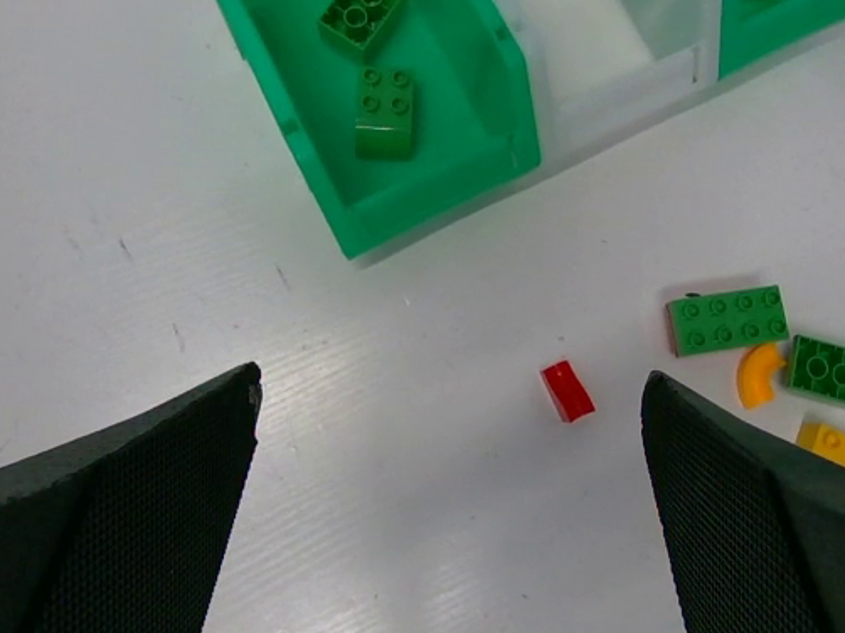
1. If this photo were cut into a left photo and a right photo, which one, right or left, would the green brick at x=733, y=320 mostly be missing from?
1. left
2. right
1. left
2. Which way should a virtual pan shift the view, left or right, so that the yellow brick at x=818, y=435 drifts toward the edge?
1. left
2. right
1. left
